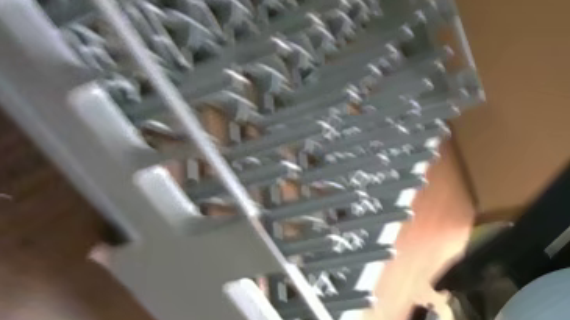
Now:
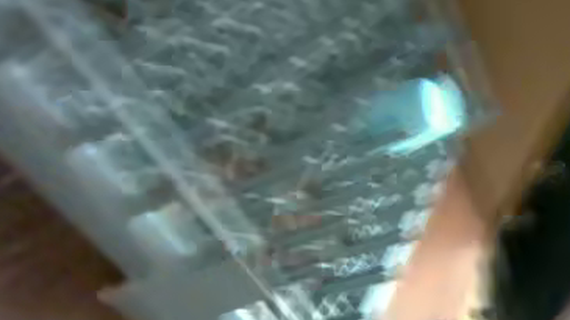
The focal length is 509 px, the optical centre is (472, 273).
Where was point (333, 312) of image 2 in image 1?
[331, 289]
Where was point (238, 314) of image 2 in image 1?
[243, 284]
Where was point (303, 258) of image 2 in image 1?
[303, 230]
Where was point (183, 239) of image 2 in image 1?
[189, 199]
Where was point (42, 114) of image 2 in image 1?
[46, 46]
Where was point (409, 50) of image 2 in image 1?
[412, 23]
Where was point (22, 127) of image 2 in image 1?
[20, 58]
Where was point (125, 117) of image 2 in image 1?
[146, 57]
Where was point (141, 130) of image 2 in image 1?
[162, 73]
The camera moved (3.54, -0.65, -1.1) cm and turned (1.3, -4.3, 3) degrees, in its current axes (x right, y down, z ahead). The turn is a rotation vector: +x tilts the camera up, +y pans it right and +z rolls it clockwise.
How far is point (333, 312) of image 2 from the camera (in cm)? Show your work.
Same point in image 1: (331, 289)
Lens distortion: small
With the camera's turn undone = (331, 289) rotated by (-1.3, 4.3, -3) degrees = (373, 306)
Parallax in x = 373 - 333 = 40 px
Pixels from centre = 373 - 472 = -99 px
Depth = (focal length × move right - pixels from centre × move ahead) / parallax = (509 × 3.54 - (-99) × (-1.1)) / 40 = (1801.86 - 108.9) / 40 = 1692.96 / 40 = 42.3 cm
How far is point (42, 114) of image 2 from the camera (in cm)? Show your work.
Same point in image 1: (46, 46)
Lens distortion: too large to triangulate
Depth by eye ≈ 23.7 cm
